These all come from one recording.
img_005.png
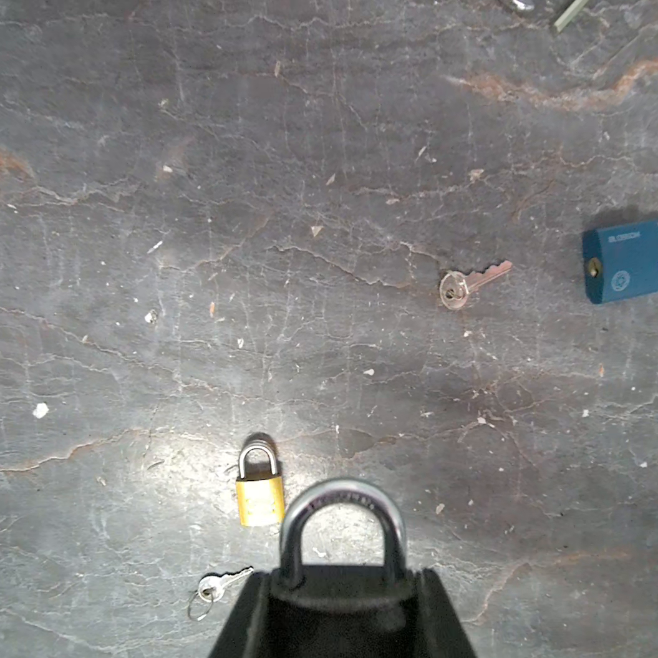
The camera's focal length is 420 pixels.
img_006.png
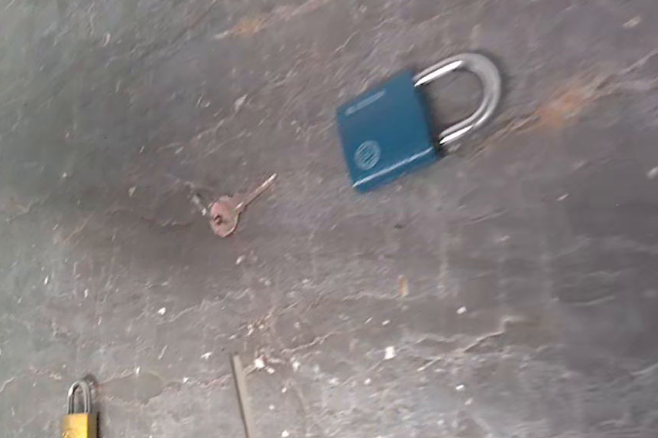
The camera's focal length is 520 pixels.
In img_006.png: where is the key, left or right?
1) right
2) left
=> 2) left
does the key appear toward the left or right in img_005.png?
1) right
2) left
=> 1) right
